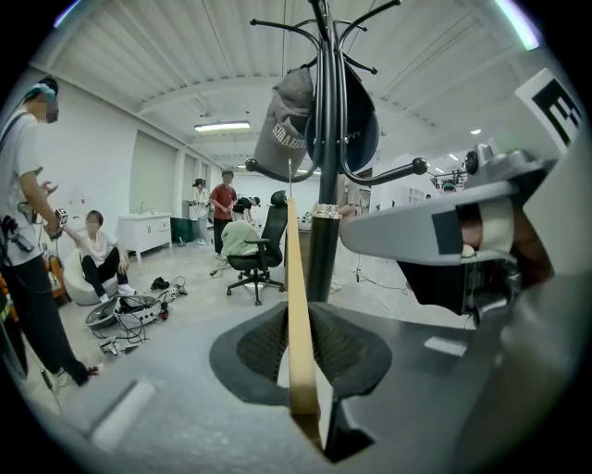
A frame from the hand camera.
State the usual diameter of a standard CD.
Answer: 12 centimetres
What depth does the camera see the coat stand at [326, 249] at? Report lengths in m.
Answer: 0.24 m.
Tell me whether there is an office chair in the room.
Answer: Yes, there is.
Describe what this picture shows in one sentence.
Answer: A fisheye view from a gripper shows a black stand with caps hanging on it in a bright white room, with several people and an office chair in the background.
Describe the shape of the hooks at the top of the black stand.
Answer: They are curved arms that bend outward and end in rounded tips.
